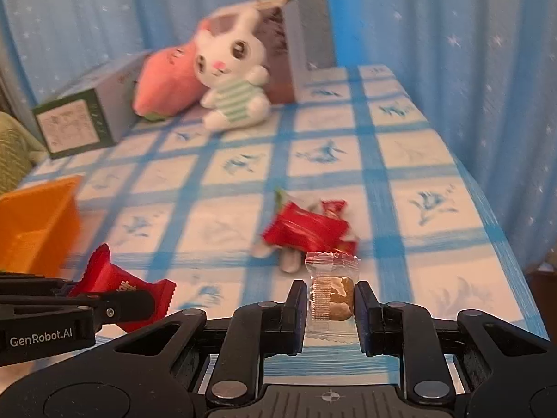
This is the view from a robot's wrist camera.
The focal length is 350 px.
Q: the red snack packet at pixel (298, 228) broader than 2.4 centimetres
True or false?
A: true
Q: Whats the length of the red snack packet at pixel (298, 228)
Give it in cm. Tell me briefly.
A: It's about 6.3 centimetres long.
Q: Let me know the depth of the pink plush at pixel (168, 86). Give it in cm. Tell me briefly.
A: I'd say 56.8 centimetres.
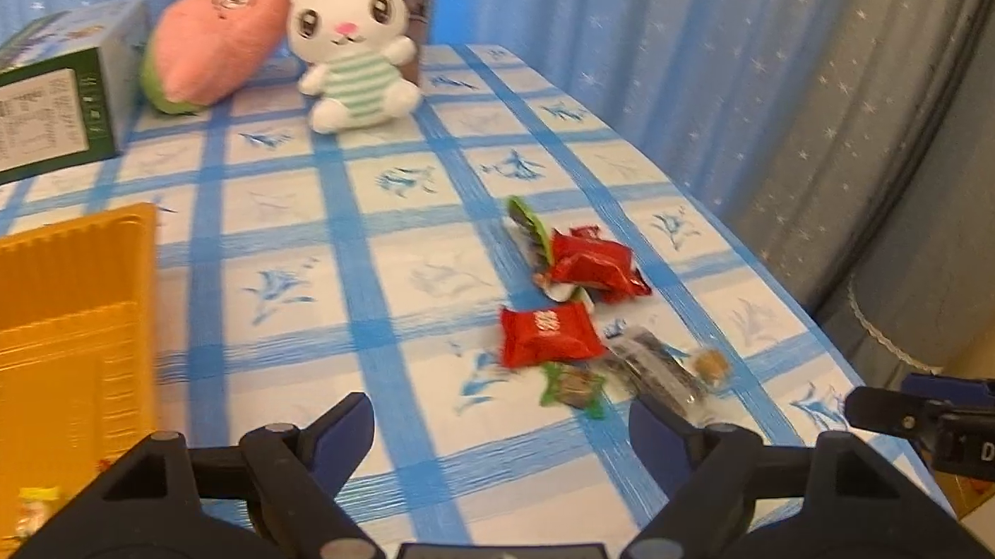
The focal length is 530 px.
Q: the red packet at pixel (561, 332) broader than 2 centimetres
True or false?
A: true
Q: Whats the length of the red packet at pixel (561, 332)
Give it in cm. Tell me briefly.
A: It's about 6.1 centimetres long.
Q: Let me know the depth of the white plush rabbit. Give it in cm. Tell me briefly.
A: I'd say 46.1 centimetres.
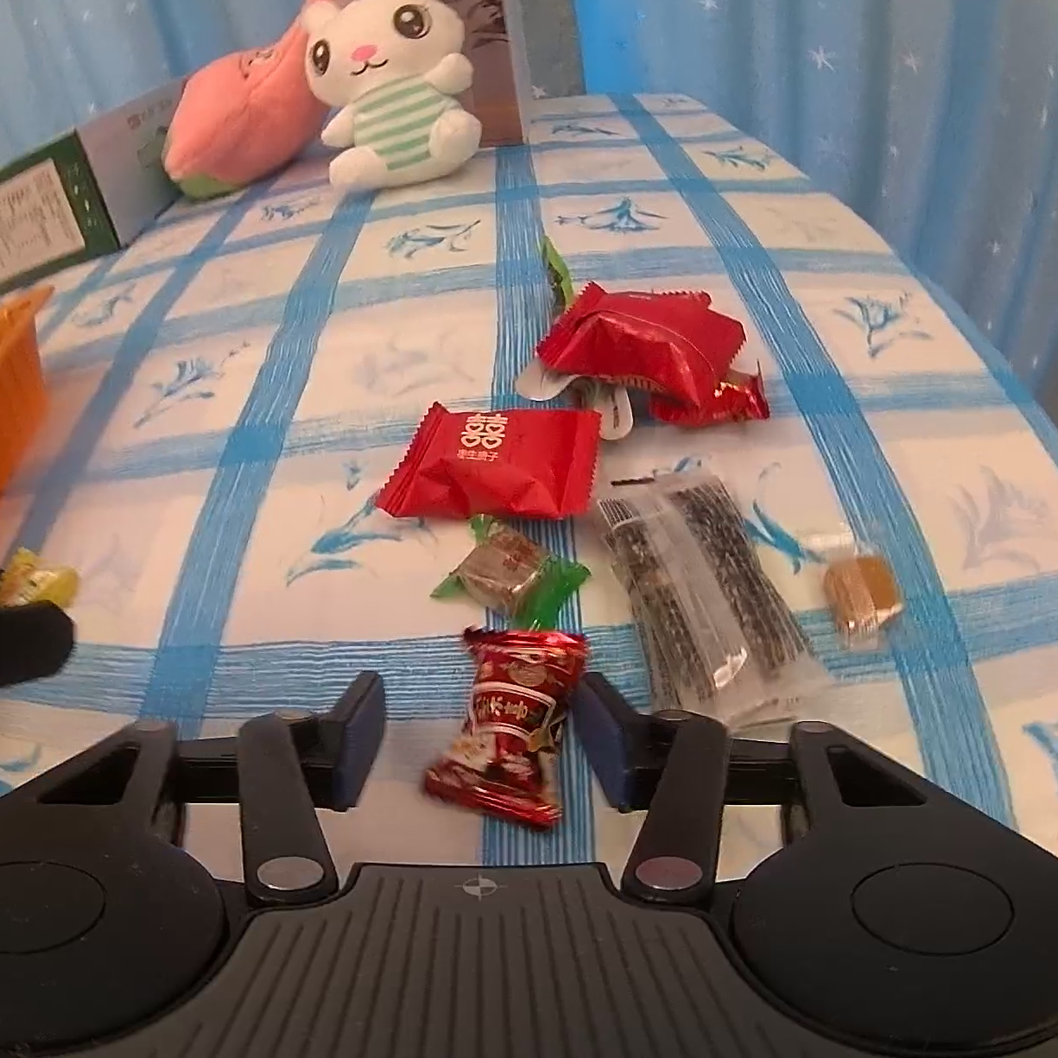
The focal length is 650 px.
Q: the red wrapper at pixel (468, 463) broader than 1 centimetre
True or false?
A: true
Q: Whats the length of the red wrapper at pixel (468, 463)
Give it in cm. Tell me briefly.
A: It's about 6.3 centimetres long.
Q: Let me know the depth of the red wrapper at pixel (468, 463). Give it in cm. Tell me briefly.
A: I'd say 20.3 centimetres.
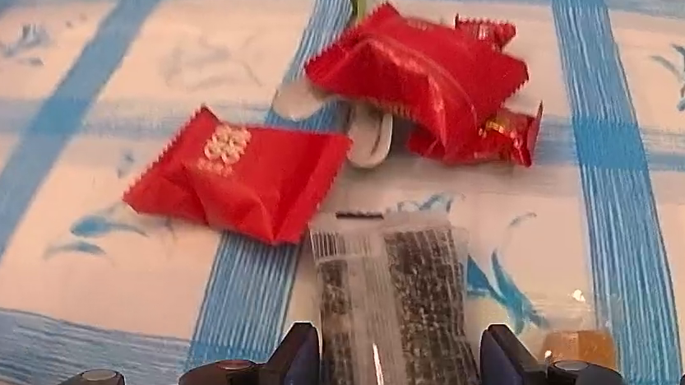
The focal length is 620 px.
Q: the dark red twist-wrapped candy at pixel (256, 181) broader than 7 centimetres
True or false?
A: false
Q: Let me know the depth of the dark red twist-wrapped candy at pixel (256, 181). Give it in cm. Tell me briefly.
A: I'd say 19.0 centimetres.
